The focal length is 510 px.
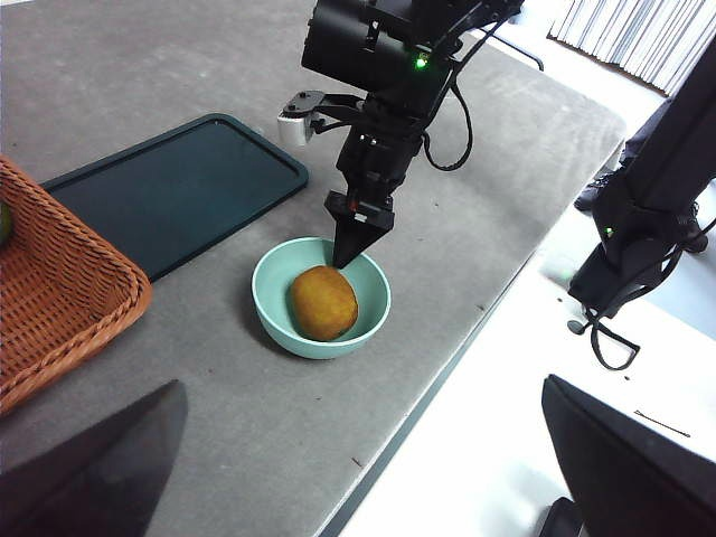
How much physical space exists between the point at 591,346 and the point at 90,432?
0.522 metres

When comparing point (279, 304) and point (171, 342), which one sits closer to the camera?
point (171, 342)

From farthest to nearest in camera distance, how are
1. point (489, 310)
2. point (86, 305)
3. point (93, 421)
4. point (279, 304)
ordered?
point (489, 310), point (279, 304), point (86, 305), point (93, 421)

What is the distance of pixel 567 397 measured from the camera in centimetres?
10.8

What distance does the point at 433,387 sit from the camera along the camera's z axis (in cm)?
46.1

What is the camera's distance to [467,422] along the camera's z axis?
1.451 ft

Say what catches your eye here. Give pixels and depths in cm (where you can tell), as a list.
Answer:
- yellow-orange fruit (326, 303): 44.0 cm
- flat black tray (169, 190): 54.7 cm
- mint-teal bowl (270, 319)

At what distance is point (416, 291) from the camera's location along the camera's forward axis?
53.4 centimetres

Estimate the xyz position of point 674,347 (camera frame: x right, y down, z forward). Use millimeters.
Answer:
(334, 85, 555)

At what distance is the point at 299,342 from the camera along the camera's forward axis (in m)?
0.413

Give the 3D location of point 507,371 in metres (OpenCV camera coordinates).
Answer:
(0.135, 0.099, 0.488)

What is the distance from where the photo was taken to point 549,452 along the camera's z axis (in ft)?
1.438

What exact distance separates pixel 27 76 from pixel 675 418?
82.0cm

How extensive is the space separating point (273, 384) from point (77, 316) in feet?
0.554

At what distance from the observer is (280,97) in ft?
2.362

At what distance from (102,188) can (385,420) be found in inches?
14.58

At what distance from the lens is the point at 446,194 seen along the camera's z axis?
0.659 metres

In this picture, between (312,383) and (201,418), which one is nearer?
(201,418)
